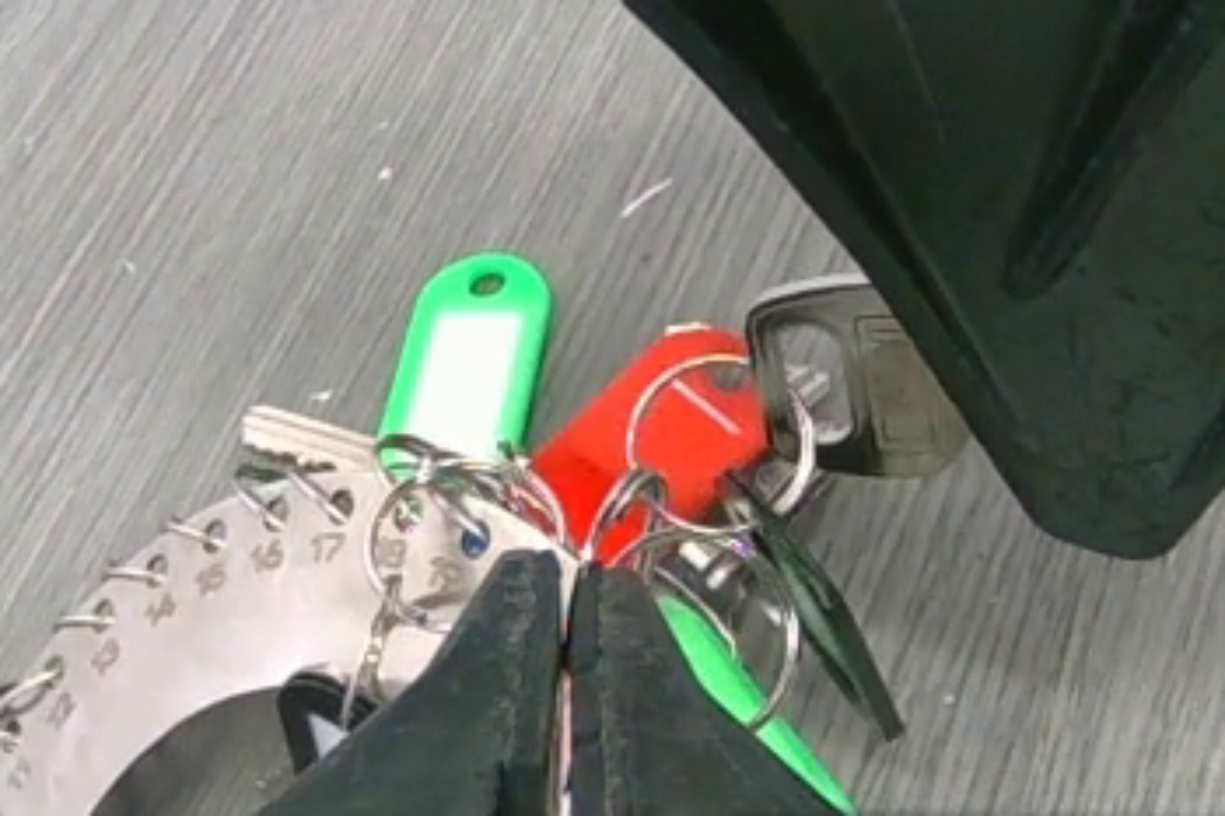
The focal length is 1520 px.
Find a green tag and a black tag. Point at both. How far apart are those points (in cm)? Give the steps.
Green tag: at (484, 306), depth ≈ 23.2 cm
Black tag: at (813, 597), depth ≈ 19.5 cm
Offset across the image ≈ 6.0 cm
Depth offset = 23.2 - 19.5 = 3.7 cm
Distance = √(offset across the image² + depth offset²) = √(6.0² + 3.7²) = 7.0 cm
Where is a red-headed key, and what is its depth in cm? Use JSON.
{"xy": [687, 383], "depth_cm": 20.3}
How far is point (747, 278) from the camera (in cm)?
23.2
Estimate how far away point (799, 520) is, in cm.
20.6
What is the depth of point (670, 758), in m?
0.092
